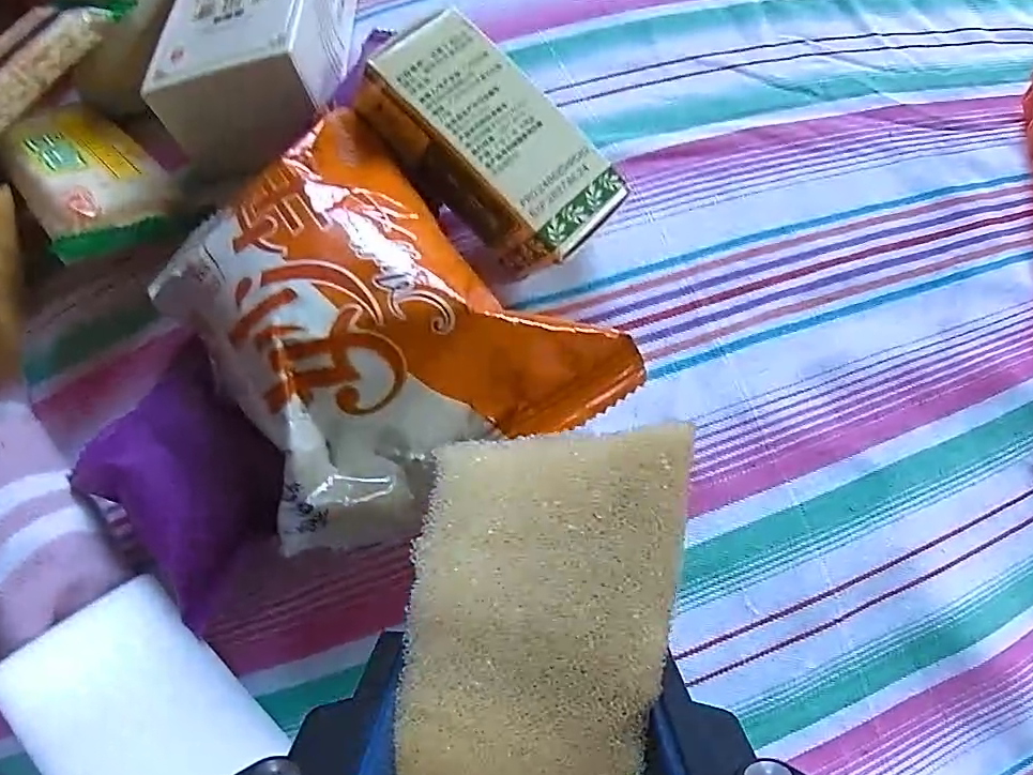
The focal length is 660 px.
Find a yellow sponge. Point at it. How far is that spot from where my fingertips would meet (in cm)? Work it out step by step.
Where the fingertips would meet: at (524, 659), depth ≈ 12.9 cm
Yellow sponge: at (549, 551), depth ≈ 10.1 cm
Forward = object depth − fingertip depth = 10.1 − 12.9 = -2.8 cm
Right of the fingertips ≈ 0.4 cm
Down from the fingertips ≈ -2.5 cm
Total distance = √(forward² + right² + down²) = √((-2.8)² + 0.4² + (-2.5)²) = 3.8 cm
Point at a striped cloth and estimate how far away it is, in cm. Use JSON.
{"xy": [989, 576], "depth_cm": 15.5}
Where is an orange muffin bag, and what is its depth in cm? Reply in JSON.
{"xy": [347, 324], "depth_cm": 12.8}
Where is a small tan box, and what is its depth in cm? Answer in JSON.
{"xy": [454, 107], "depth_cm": 14.2}
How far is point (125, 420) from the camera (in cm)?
15.6
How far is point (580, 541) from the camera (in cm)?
10.0
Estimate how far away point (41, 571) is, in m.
0.140
